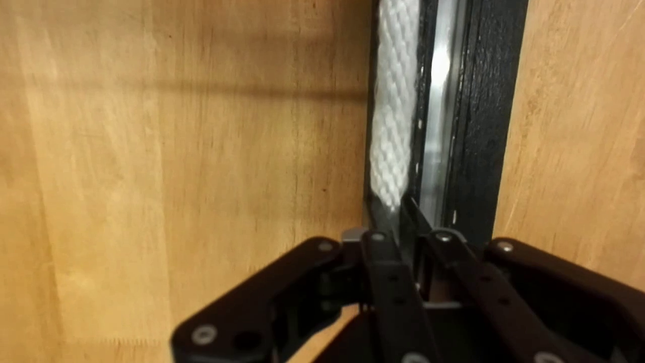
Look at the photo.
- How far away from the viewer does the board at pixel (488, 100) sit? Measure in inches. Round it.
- ~7 inches
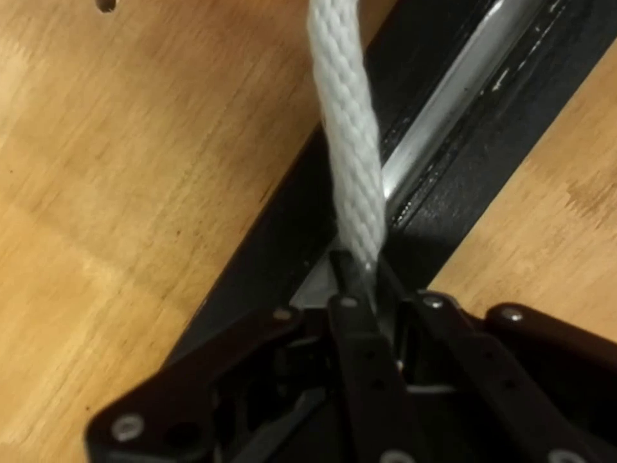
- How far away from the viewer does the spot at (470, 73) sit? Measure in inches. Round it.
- ~7 inches
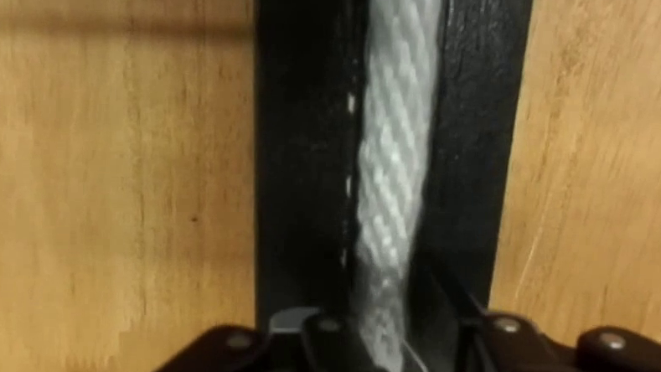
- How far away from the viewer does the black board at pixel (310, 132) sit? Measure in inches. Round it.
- ~6 inches
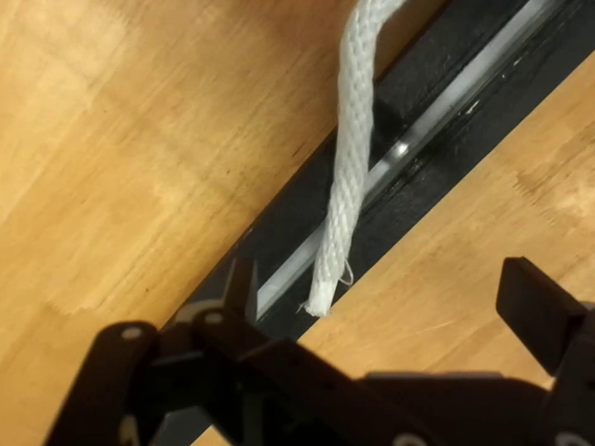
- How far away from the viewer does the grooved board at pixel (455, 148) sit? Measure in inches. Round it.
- ~9 inches
